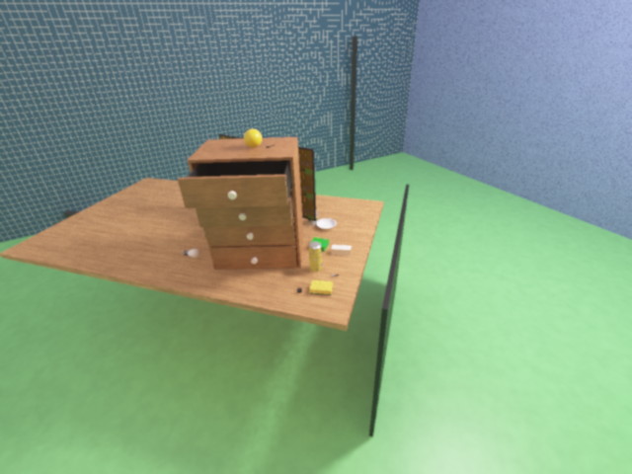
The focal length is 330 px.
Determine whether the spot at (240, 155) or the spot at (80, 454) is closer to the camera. the spot at (240, 155)
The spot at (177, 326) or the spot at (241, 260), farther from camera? the spot at (177, 326)
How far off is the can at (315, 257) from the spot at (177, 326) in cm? 124cm
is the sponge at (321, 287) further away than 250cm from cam no
